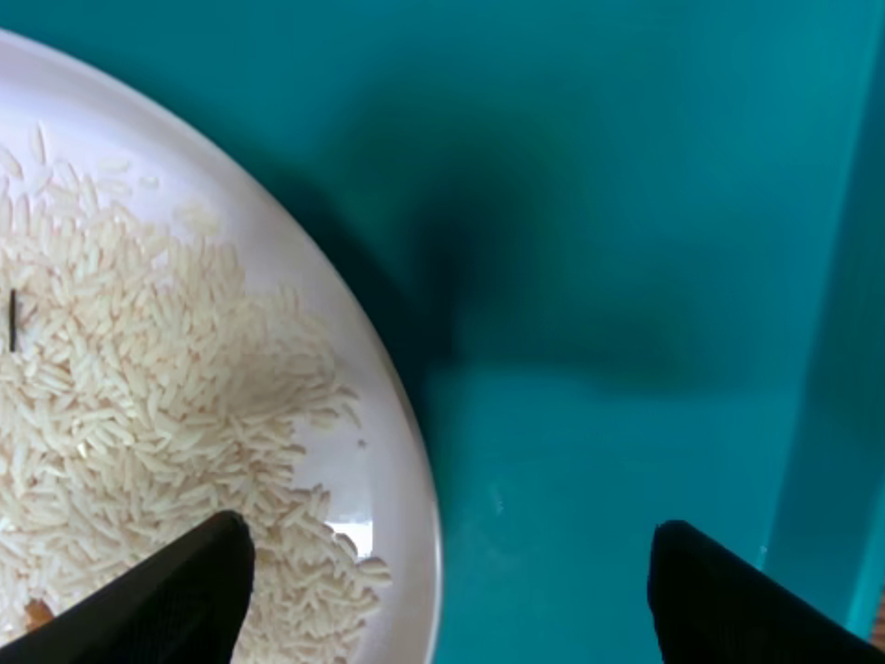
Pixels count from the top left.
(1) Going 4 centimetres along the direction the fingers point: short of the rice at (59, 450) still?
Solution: no
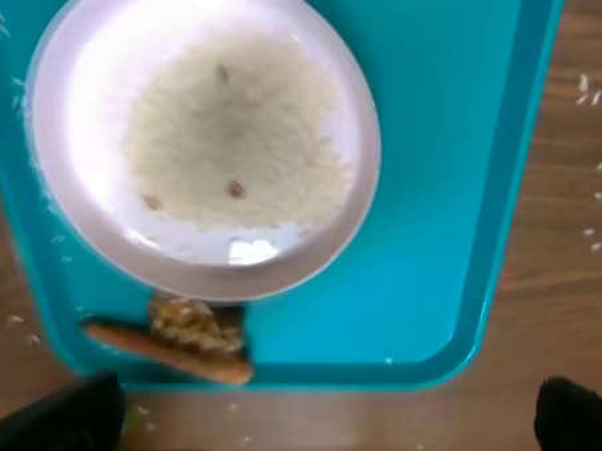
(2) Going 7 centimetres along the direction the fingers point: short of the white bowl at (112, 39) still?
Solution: yes
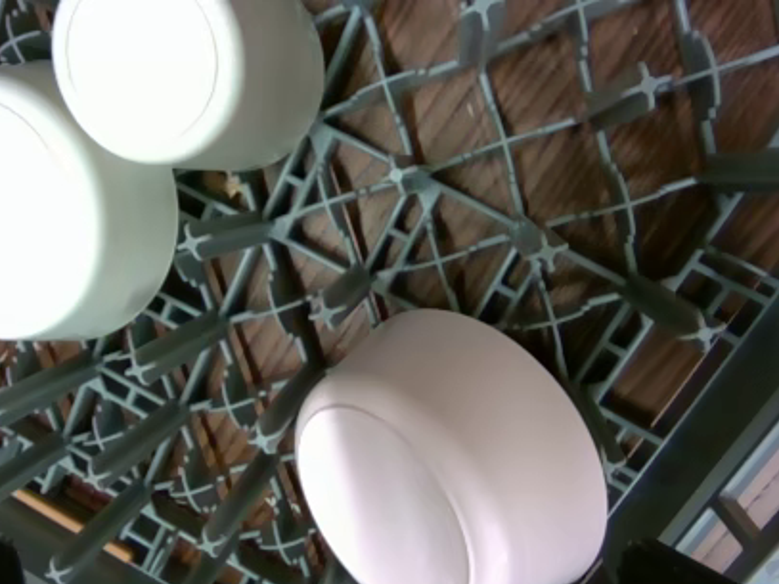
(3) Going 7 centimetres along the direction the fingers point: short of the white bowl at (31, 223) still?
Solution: yes
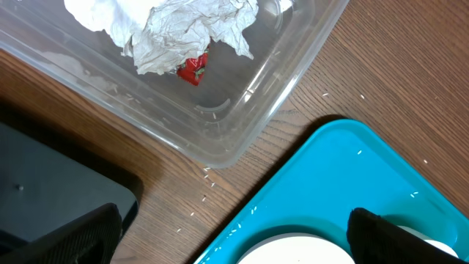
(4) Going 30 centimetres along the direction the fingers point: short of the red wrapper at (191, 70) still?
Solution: no
